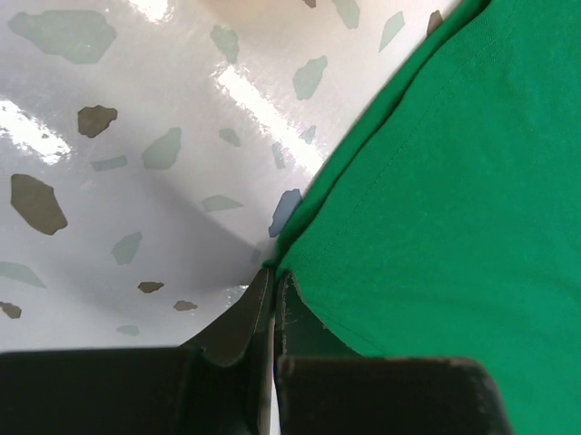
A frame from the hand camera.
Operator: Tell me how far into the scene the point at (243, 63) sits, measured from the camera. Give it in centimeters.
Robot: Estimated at 11.7 cm.
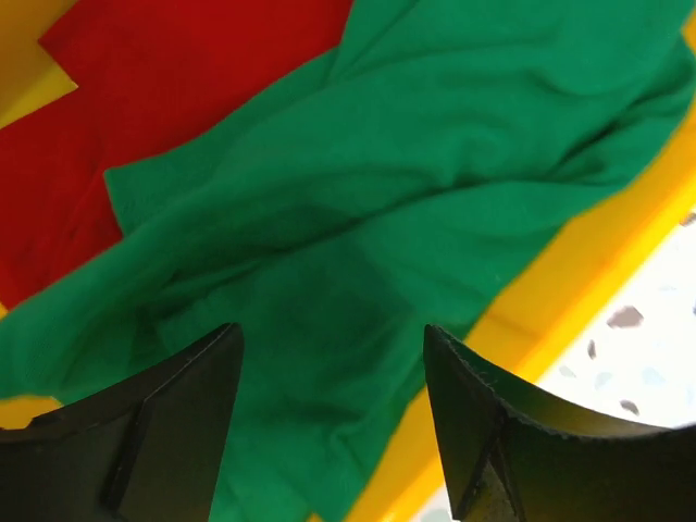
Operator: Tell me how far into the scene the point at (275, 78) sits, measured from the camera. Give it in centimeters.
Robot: Estimated at 17.2 cm.
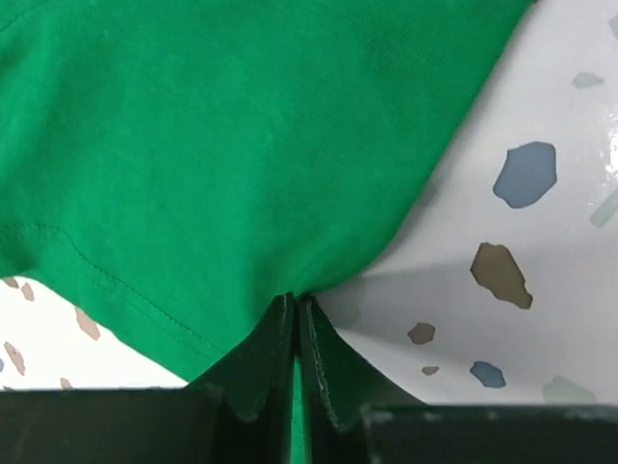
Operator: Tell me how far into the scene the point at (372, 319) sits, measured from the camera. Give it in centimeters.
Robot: Estimated at 14.3 cm.
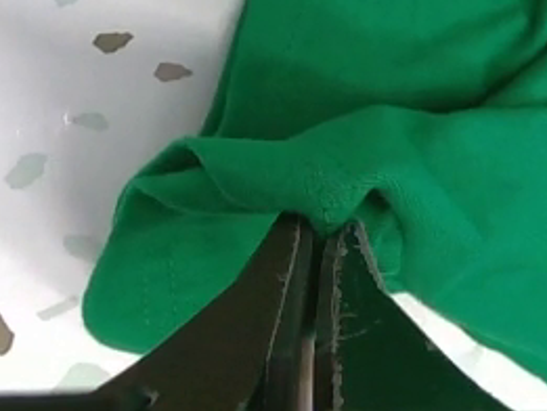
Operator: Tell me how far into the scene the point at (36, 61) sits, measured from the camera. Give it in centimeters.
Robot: Estimated at 19.7 cm.
